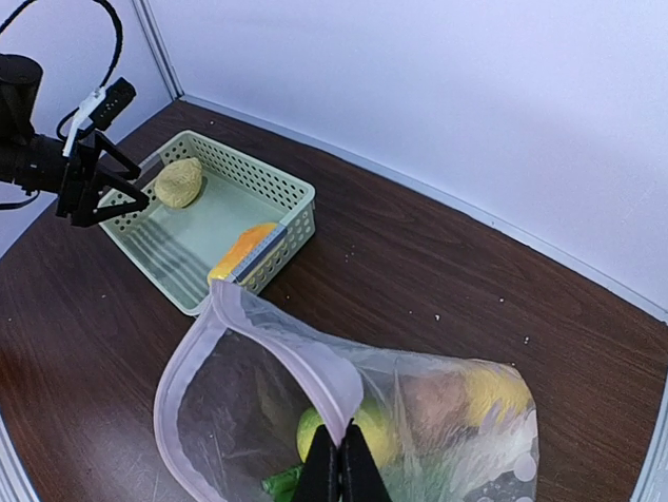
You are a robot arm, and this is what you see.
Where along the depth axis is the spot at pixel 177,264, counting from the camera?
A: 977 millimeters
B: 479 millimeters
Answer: B
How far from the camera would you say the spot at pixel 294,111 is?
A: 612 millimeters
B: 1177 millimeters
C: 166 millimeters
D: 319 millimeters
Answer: A
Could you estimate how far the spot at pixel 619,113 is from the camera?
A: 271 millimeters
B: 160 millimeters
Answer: A
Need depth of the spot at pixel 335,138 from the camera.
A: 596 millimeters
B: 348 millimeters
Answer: A
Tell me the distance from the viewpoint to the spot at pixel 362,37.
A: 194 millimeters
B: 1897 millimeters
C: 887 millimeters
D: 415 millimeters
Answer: D
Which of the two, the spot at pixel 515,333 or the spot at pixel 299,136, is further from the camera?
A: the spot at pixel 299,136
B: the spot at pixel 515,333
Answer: A
